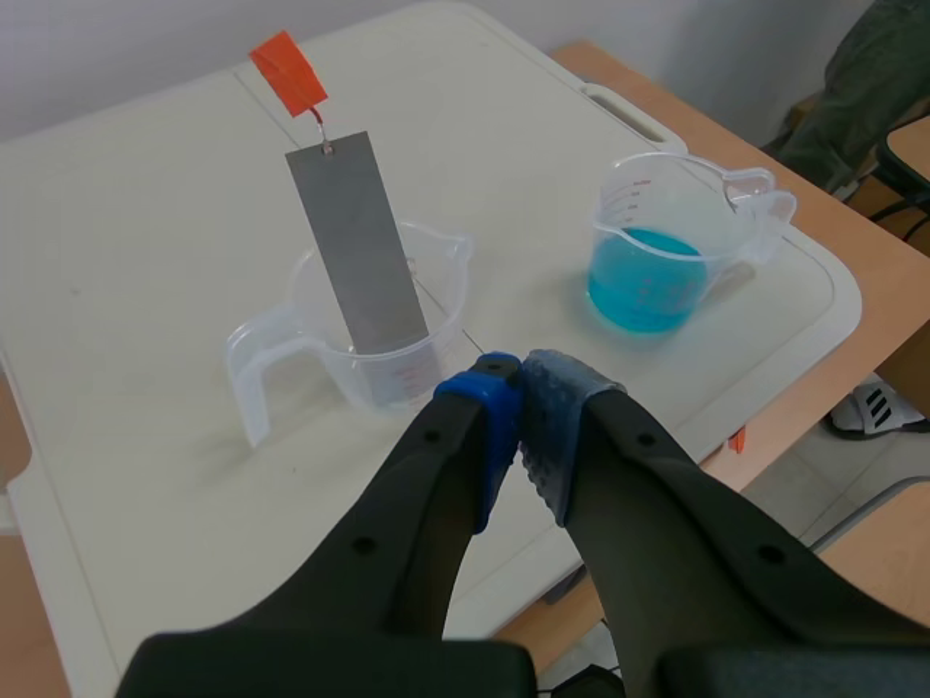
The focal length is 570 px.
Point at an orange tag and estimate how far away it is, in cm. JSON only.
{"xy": [279, 58], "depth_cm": 25.5}
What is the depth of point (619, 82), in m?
0.957
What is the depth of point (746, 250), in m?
0.398
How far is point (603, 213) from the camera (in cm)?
35.5
